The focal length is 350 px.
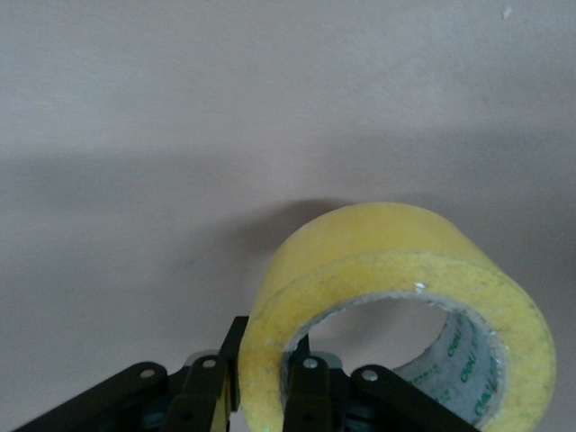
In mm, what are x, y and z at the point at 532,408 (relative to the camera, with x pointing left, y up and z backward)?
(-83, -65, -119)

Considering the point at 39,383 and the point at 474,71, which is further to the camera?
the point at 39,383

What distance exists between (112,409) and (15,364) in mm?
177

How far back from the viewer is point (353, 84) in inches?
7.23

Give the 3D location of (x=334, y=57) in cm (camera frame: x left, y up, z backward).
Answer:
(-2.3, 8.4, -18.0)

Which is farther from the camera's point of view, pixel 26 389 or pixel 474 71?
pixel 26 389

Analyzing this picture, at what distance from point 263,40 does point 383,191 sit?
103 mm

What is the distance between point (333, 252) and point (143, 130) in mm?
130

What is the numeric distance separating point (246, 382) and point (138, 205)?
12.0 centimetres

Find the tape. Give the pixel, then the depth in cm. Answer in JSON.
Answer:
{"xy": [396, 270], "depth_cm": 10.5}

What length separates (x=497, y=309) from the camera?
0.354 ft

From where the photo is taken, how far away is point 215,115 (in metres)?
0.18

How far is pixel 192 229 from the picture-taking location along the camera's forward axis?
200 millimetres

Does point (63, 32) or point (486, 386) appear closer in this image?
point (486, 386)

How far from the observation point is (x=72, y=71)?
175 millimetres

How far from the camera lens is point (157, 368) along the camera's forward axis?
0.373 feet

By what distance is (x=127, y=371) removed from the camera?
0.11m

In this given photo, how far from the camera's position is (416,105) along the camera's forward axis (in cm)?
18.8
